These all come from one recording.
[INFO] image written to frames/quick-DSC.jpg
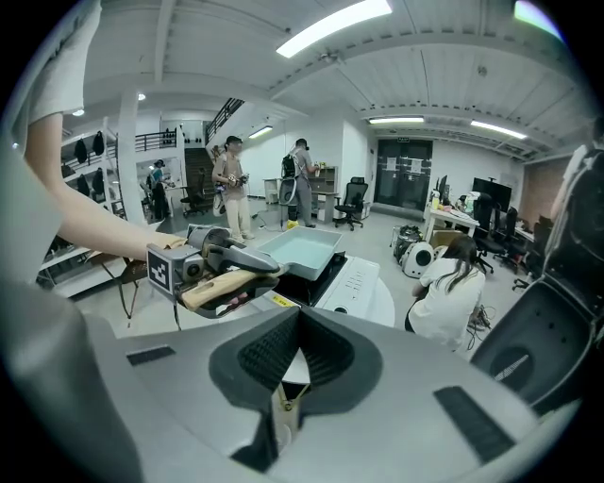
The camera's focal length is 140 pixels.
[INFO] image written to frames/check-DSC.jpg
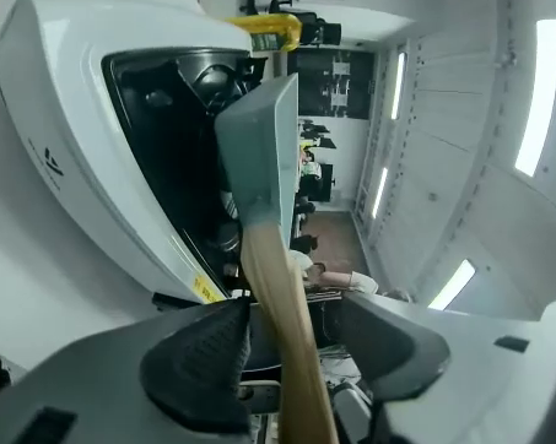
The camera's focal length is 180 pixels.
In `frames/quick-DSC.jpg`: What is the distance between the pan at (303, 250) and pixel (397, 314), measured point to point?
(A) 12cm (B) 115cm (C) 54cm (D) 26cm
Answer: B
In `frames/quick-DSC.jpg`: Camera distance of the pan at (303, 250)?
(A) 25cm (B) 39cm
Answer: B
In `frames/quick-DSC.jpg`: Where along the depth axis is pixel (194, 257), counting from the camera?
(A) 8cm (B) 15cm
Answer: B
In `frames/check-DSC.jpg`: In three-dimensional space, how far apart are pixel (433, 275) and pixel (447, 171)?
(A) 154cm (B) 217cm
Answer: A
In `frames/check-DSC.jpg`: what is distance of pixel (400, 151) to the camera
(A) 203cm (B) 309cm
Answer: B
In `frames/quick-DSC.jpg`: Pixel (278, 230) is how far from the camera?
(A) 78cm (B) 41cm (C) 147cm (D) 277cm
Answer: D
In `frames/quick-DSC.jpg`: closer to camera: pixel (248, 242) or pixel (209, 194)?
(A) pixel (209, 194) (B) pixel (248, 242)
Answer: B
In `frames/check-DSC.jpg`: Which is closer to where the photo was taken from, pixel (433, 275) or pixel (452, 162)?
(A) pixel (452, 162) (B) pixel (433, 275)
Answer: A
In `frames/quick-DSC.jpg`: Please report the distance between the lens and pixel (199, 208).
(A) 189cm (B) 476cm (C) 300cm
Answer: C
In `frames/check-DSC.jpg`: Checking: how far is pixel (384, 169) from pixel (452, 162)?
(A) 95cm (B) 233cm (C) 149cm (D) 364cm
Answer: C
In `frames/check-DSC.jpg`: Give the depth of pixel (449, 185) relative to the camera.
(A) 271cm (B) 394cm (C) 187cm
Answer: C
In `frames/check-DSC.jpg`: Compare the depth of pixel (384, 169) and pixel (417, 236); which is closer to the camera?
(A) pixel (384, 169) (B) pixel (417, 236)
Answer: B
